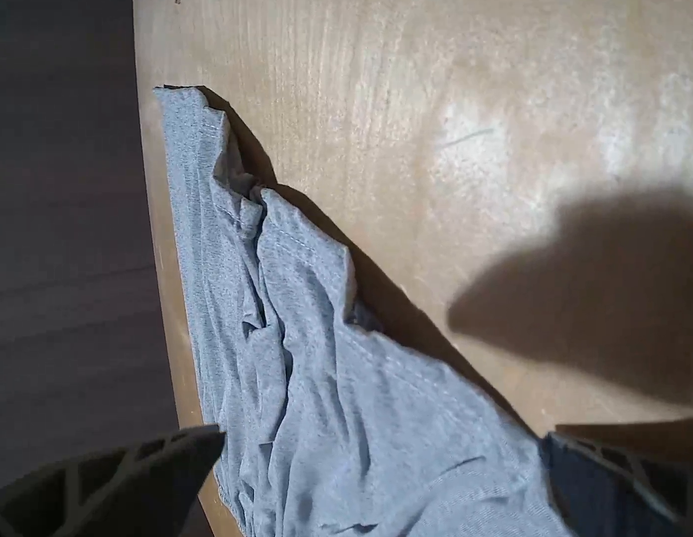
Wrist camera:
How far is the pants at pixel (373, 465) from me, looking through this camera (centimeters)? Reply in plain English.
=> Approximately 20 cm.
Q: distance between the pants at pixel (373, 465) and the surface at (168, 377) (centimeters)? Reply in plain English.
=> Around 137 cm, point to point.
The surface at (99, 485) — depth (centimeters)? Reply in plain English.
=> Looks like 7 cm.
is the surface at (117, 115) further away than 230 cm from cam
=> no
How far is the surface at (168, 377) from where the picture was taken (centimeters)? Reply in plain English.
=> It's roughly 143 cm from the lens.
